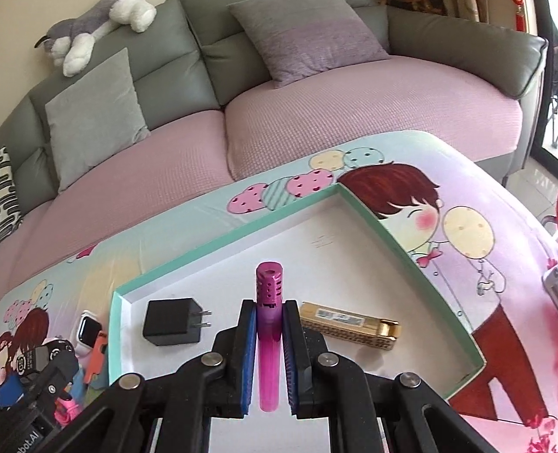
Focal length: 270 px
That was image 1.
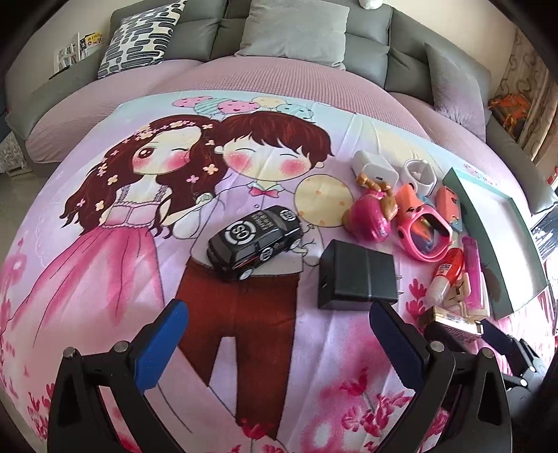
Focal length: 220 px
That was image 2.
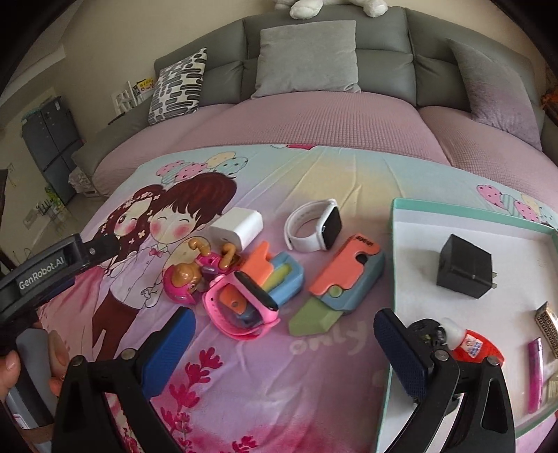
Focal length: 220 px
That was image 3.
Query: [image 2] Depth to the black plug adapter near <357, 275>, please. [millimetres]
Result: 127 mm, roughly.
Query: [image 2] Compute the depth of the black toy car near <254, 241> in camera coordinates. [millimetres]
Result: It's about 133 mm away.
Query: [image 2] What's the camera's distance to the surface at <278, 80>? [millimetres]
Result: I'd say 407 mm.
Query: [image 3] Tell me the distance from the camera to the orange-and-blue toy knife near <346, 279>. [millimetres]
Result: About 165 mm from the camera.
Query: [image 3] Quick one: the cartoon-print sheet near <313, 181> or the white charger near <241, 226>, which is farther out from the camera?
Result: Farther: the cartoon-print sheet
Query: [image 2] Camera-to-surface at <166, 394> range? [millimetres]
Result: The surface at <166, 394> sits about 92 mm away.
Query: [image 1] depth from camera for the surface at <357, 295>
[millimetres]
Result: Estimated at 225 mm.
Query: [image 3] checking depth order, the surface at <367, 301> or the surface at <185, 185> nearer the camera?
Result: The surface at <367, 301> is closest.
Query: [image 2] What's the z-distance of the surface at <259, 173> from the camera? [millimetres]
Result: Looks like 202 mm.
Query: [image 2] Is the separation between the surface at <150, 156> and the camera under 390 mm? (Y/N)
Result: Y
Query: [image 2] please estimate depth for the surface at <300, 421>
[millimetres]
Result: Depth: 97 mm.
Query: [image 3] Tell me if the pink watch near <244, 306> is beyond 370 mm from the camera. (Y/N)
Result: N
